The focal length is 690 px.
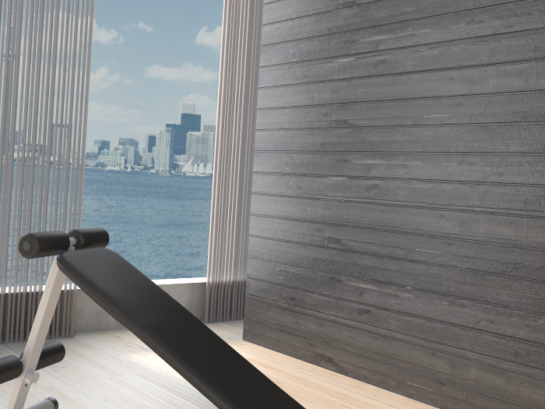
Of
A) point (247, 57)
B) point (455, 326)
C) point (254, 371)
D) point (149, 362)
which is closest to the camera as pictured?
point (254, 371)

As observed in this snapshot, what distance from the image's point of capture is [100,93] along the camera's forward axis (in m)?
32.1

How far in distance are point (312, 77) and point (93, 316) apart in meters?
1.91

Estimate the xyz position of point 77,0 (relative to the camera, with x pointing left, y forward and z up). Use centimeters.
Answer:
(110, 381, 115)

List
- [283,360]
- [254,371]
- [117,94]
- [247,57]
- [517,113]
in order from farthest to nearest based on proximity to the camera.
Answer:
[117,94] > [247,57] > [283,360] > [517,113] > [254,371]

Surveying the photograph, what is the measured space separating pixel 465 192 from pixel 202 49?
31105 mm

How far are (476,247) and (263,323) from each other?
1477 mm

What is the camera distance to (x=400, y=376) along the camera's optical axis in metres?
3.30

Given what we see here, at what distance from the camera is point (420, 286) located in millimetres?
3224

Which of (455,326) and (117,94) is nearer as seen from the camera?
(455,326)

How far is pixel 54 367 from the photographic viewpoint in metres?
3.32

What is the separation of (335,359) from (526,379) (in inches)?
41.1

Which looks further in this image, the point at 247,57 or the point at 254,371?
the point at 247,57

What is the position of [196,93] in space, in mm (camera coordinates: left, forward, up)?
(3662, 33028, 5334)

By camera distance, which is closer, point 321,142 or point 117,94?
point 321,142

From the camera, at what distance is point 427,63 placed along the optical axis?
3220 mm

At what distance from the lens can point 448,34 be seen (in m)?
3.13

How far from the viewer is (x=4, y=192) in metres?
3.62

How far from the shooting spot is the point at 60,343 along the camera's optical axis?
2625 millimetres

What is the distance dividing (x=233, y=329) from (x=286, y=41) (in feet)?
6.04

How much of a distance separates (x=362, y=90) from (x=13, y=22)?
73.8 inches

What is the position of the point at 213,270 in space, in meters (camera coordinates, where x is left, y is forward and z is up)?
(0.39, 4.58, -0.44)

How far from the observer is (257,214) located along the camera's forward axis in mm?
4116
